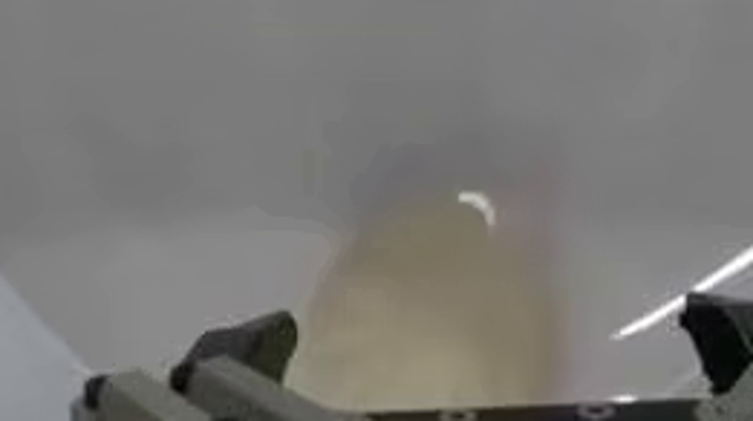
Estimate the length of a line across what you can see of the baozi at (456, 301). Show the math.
Actual size ~ 8.5 cm
Edges: (304, 306), (555, 298)
Apparent size = sqrt((555 - 304)**2 + (306 - 298)**2) = 251 px
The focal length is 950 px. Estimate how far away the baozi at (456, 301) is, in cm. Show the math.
Distance = focal length * actual size / apparent size = 950 * 8.5 / 251 = 32.2 cm
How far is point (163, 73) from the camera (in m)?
0.300
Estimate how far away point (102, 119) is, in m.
0.298
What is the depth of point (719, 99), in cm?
33.4
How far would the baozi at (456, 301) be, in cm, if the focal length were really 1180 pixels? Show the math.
Distance = focal length * actual size / apparent size = 1180 * 8.5 / 251 = 40.0 cm
